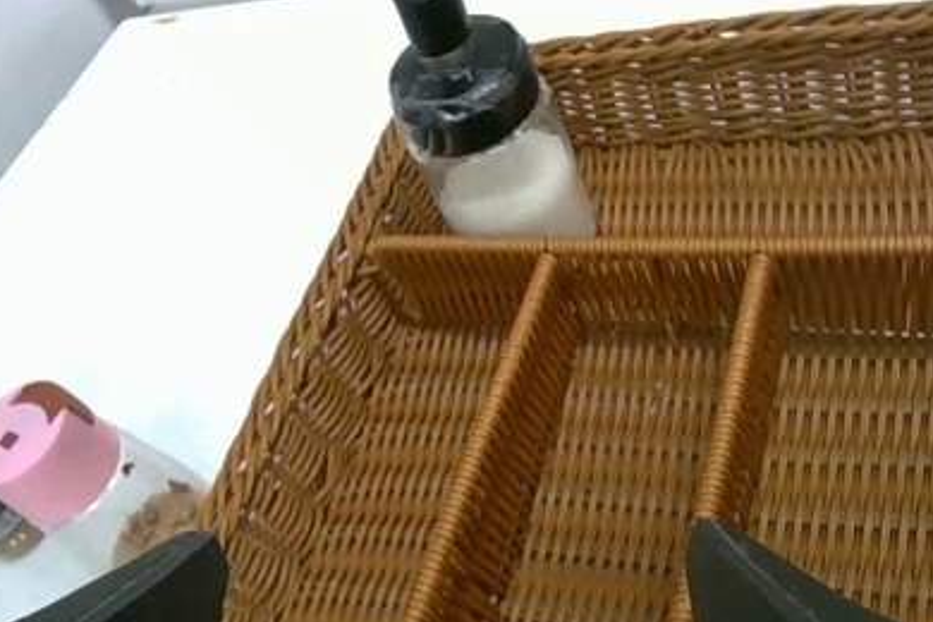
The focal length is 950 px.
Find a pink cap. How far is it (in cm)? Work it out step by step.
Pixel: (41, 453)
Endpoints: (7, 502), (80, 405)
Span in the image = sqrt((80 - 7)**2 + (502 - 405)**2) = 121 px
True span ~ 4.5 cm
Distance = focal length * true span / span in the image = 950 * 4.5 / 121 = 35.3 cm
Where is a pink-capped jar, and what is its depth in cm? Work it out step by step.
Pixel: (106, 494)
Endpoints: (45, 535), (116, 427)
Span in the image = sqrt((116 - 45)**2 + (535 - 427)**2) = 129 px
True span ~ 5.1 cm
Distance = focal length * true span / span in the image = 950 * 5.1 / 129 = 37.6 cm
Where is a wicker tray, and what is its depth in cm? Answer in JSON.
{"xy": [824, 333], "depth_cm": 36.2}
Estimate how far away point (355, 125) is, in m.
0.57
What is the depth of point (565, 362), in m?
0.39
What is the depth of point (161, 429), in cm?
48.7
